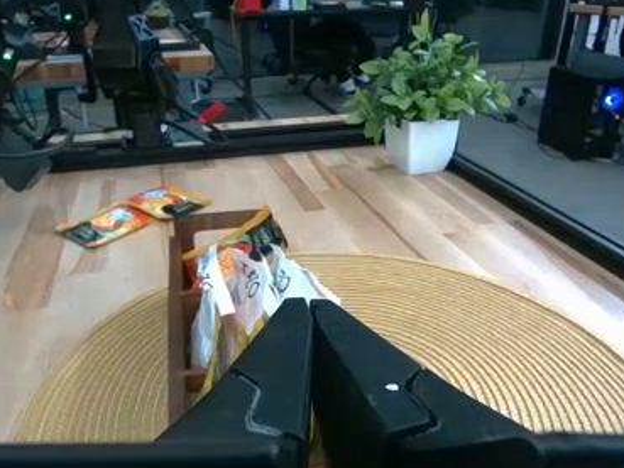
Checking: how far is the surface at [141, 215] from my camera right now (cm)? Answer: roughly 56.1 cm
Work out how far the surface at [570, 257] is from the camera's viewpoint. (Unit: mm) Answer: roughly 488 mm
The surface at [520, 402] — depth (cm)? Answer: roughly 31.8 cm
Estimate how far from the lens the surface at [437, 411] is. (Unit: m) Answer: roughly 0.065 m
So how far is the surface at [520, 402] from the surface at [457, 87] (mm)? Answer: roughly 401 mm
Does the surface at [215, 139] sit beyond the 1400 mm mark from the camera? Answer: no
